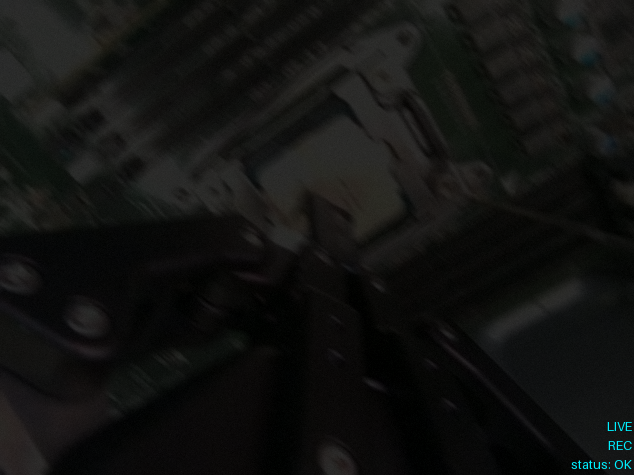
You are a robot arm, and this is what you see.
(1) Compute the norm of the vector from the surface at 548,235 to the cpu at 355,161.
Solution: My estimate is 3.4in.
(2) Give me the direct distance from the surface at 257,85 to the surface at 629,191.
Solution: Somewhere around 5.3in.
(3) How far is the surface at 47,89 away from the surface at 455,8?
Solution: About 5.5in apart.
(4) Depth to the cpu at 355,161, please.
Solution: Roughly 6.9in.
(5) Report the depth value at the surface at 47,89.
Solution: About 6.5in.
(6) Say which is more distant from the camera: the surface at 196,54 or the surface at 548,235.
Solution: the surface at 548,235
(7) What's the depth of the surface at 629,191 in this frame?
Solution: Around 6.9in.
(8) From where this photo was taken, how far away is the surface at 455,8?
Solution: The camera is 6.3in from the surface at 455,8.
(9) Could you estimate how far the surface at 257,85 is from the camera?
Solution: The camera is 6.6in from the surface at 257,85.
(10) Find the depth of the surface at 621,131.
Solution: 7.2in.
